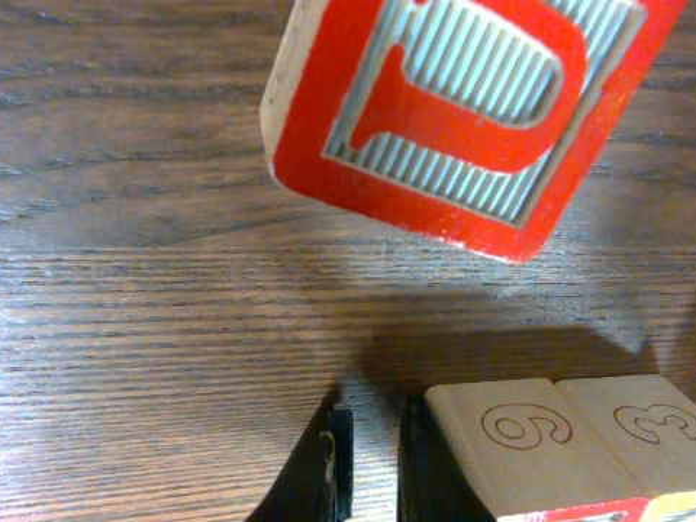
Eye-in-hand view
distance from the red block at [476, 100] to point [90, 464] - 9.5 centimeters
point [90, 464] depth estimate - 9.1 centimeters
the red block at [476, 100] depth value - 4.2 centimeters
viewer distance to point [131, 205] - 7.0 centimeters
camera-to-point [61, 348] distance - 7.9 centimeters
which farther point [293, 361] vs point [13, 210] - point [293, 361]
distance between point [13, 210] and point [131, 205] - 1.6 centimeters
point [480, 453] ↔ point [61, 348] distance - 7.4 centimeters
